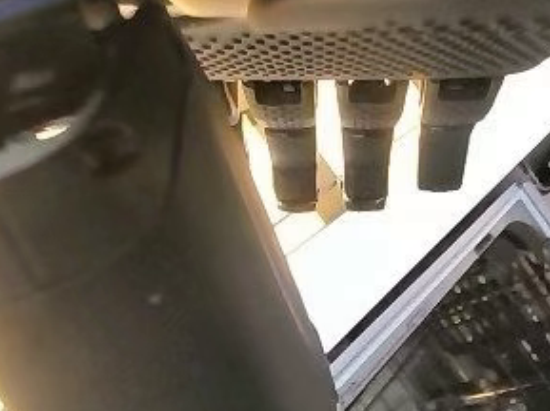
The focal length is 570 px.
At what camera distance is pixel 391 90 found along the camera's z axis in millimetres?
134

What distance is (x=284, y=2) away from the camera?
2.44 inches

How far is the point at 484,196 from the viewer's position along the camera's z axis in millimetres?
479

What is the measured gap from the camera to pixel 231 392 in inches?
2.39

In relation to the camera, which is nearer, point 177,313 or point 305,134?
point 177,313

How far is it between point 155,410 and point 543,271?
500 mm

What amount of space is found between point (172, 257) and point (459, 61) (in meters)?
0.051

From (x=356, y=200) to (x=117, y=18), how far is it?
127 mm

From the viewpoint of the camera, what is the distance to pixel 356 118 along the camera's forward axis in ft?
0.477

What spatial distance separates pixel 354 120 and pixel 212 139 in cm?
9.3

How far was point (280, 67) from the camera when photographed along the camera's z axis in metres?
0.091

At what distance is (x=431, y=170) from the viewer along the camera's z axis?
159 millimetres

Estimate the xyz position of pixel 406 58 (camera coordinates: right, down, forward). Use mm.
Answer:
(18, -21, 84)

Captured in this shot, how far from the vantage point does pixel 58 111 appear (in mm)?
52

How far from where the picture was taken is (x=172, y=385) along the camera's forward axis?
59 mm

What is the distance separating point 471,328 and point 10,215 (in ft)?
1.794

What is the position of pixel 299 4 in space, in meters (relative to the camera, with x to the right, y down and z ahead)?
(0.003, -0.020, 0.062)

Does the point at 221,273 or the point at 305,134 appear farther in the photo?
the point at 305,134

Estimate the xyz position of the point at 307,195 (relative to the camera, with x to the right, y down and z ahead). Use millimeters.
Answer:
(9, -3, 171)

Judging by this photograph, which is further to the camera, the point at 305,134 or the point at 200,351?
the point at 305,134
